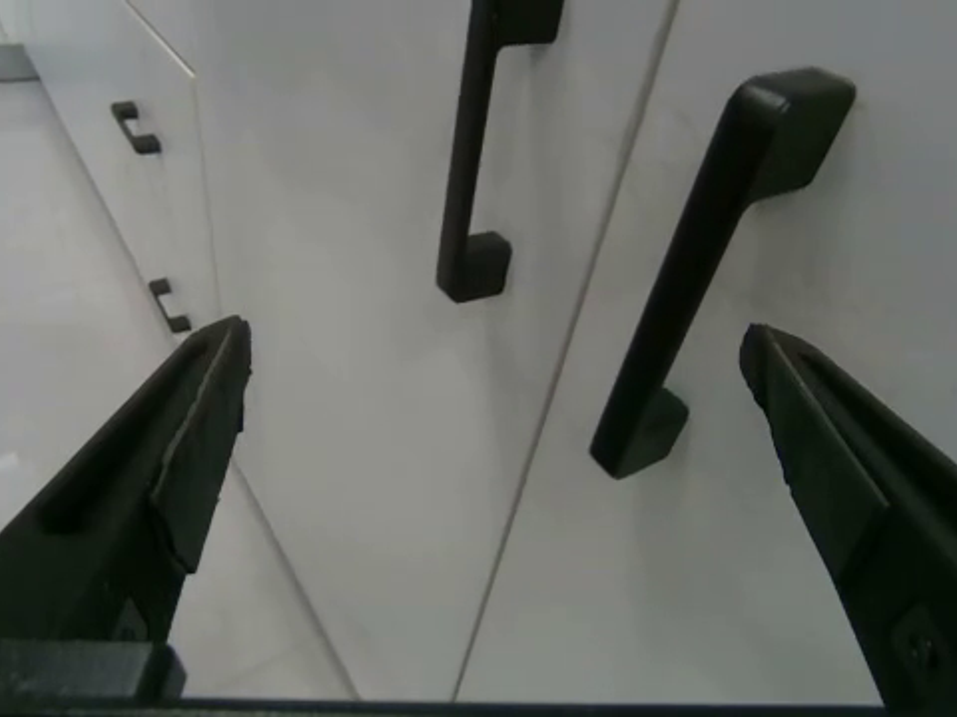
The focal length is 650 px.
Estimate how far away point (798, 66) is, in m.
0.12
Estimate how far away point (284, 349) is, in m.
0.44
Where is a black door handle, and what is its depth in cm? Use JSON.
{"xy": [784, 112], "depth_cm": 11.0}
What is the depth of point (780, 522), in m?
0.15
